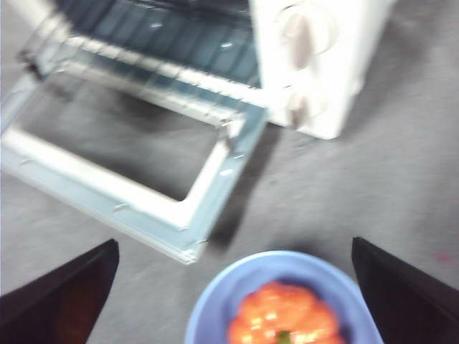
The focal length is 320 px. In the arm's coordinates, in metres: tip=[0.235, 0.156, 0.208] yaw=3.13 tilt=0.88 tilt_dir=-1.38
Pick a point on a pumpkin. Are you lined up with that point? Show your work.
Pumpkin: at (282, 319)
Spot straight below the gripper: (274, 292)
Error right in the image ≈ 0.005 m
Error up in the image ≈ -0.018 m
Image right, in the arm's axes = (cos(yaw), sin(yaw)) = (cos(3.13), sin(3.13)) = (-1.000, 0.012)
Image up, in the arm's axes = (-sin(yaw), cos(yaw)) = (-0.012, -1.000)
Move = error right · image right + error up · image up = 0.005 · (-1.000, 0.012) + (-0.018) · (-0.012, -1.000) = (-0.005, 0.018) m
Goal = tip + move = (0.235, 0.156) + (-0.005, 0.018) = (0.230, 0.174) m
Distance to move = √((-0.005)² + 0.018²) = 0.019 m
Lined up (within 0.02 m)? 0.019 < 0.02, so yes
